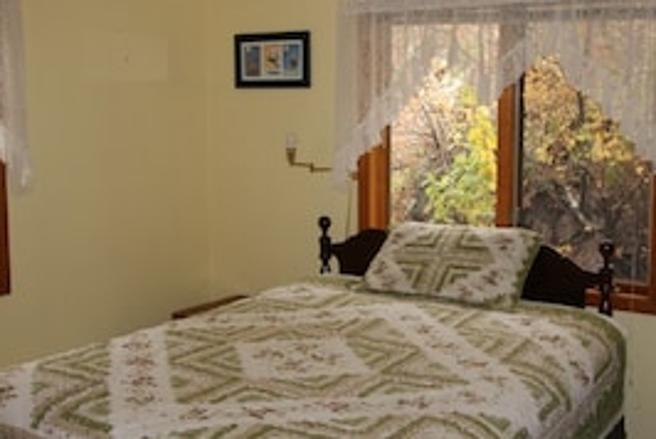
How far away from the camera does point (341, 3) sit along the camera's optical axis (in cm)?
400

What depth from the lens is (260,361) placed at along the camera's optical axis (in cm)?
272

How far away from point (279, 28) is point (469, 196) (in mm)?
1319

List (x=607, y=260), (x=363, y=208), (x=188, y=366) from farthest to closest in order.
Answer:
(x=363, y=208), (x=607, y=260), (x=188, y=366)

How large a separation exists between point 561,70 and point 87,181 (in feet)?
7.26

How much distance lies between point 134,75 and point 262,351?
1.92 m

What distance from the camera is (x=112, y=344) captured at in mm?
2868

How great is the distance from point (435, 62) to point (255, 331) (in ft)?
5.04

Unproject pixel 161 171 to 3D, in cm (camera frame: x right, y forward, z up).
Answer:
(-86, 437, 25)

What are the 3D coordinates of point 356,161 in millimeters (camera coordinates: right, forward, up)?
(140, 4059, 281)

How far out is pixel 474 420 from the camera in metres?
2.25

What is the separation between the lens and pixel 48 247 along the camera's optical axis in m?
3.84

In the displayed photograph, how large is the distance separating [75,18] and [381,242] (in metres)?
1.74

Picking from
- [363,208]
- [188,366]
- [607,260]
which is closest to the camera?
[188,366]

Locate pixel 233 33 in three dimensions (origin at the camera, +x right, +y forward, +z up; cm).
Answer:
(-50, 447, 99)

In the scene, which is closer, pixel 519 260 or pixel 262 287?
pixel 519 260

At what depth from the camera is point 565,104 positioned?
357 centimetres

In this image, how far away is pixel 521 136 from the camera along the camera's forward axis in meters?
3.69

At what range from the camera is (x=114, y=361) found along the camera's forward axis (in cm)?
267

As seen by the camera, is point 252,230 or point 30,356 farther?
point 252,230

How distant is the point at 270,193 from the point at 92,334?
1.13m

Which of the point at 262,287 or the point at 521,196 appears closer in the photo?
the point at 521,196

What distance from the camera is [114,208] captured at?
13.6 ft
